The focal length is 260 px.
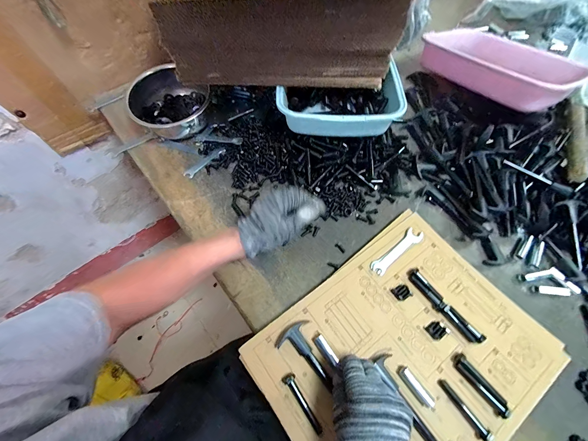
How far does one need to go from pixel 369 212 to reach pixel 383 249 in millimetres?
84

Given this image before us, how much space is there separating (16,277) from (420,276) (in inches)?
46.03

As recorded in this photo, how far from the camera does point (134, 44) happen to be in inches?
23.21

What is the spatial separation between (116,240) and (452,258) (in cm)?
112.3

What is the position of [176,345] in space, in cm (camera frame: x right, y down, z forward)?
(-47.4, 50.4, 104.2)

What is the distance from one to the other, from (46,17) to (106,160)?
1.162ft

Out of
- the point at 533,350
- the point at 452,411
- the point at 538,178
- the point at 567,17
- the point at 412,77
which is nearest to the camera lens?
the point at 452,411

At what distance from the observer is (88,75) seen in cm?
57.6

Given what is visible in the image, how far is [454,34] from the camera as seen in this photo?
65.7 cm

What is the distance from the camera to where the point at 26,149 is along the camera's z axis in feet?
1.963

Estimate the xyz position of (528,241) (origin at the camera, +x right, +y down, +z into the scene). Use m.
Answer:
(0.425, 0.038, 0.469)

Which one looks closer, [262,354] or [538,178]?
[262,354]

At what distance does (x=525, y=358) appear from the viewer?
0.378 meters

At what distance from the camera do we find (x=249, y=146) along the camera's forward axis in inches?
20.96

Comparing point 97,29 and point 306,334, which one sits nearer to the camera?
point 306,334

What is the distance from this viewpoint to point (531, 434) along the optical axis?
0.354 meters

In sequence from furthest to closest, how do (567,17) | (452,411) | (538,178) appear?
(567,17)
(538,178)
(452,411)

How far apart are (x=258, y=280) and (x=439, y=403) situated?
30.7cm

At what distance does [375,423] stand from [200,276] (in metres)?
0.271

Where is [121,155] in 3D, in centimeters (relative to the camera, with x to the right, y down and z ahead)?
(-51.7, -19.5, 77.3)

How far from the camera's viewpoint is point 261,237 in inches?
14.05

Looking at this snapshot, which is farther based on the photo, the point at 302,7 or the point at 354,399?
the point at 302,7

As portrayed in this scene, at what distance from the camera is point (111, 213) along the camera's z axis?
0.907 meters
